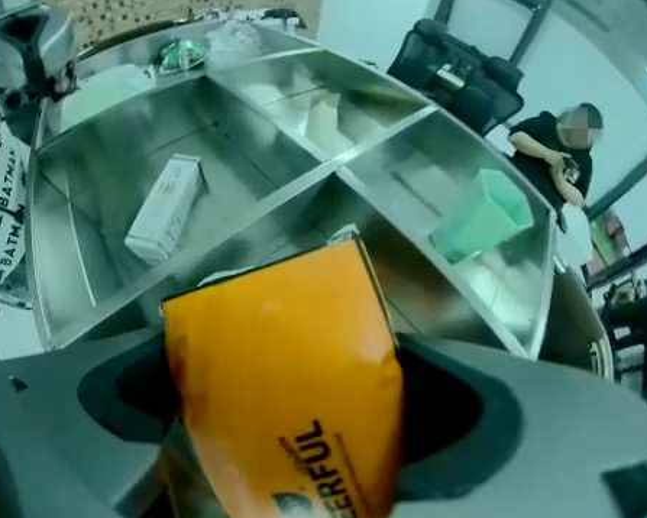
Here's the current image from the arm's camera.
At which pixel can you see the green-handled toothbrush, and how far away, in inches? Not found.
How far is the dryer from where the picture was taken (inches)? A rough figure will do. Not visible.
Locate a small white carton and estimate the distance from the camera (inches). (165, 206), 6 inches
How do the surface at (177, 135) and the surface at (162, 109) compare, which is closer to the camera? The surface at (162, 109).
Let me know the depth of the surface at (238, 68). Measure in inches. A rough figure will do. 8 inches.
